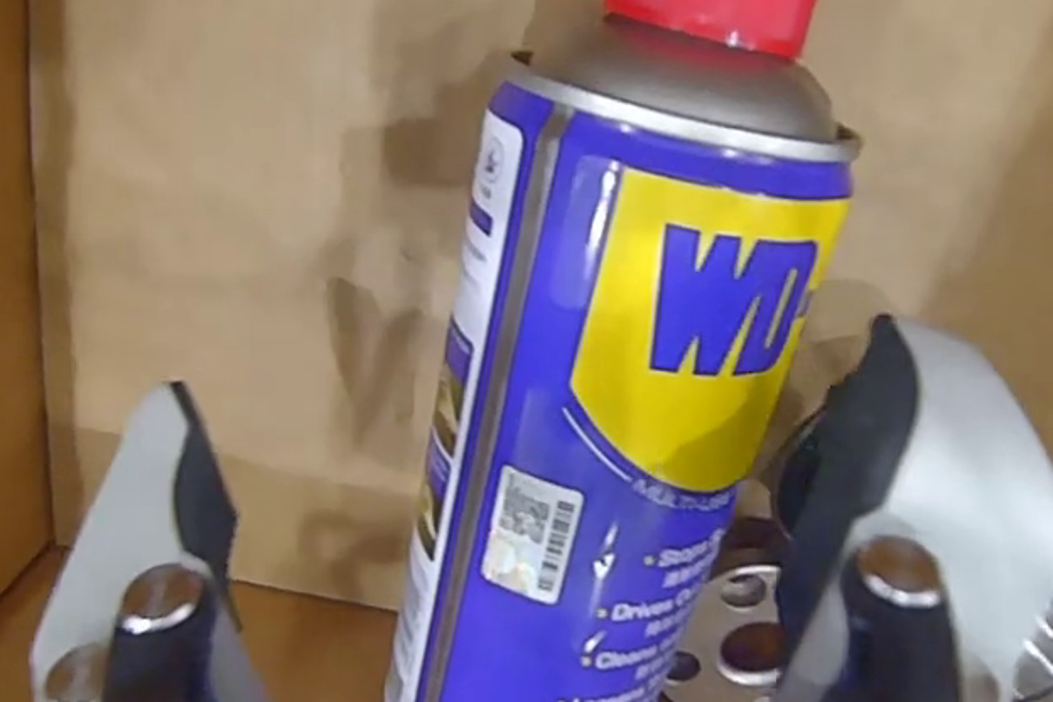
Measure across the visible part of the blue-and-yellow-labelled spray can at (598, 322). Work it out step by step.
True size ≈ 5.7 cm
Opposite edges: (463, 278), (782, 384)
Size in pixels = √((782 - 463)² + (384 - 278)²) = 336 px
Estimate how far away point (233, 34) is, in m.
0.167
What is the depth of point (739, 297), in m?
0.121
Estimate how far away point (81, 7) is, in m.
0.165
